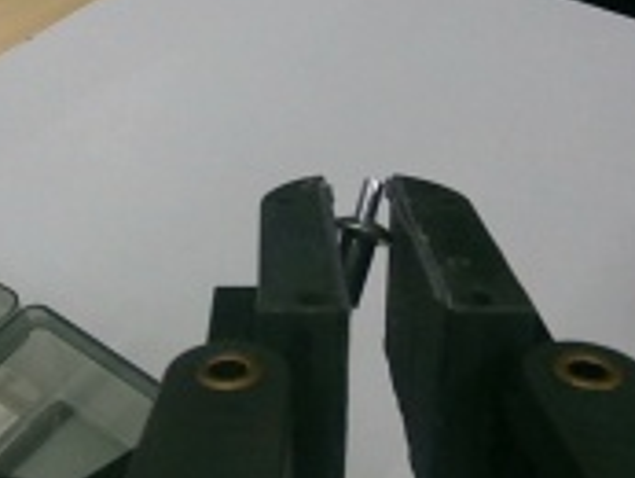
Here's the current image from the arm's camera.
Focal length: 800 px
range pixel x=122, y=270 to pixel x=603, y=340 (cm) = 16.3
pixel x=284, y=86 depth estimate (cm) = 35.3
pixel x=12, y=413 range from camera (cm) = 22.4
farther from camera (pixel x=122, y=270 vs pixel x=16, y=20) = pixel x=16, y=20
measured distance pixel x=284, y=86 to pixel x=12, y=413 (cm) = 18.8
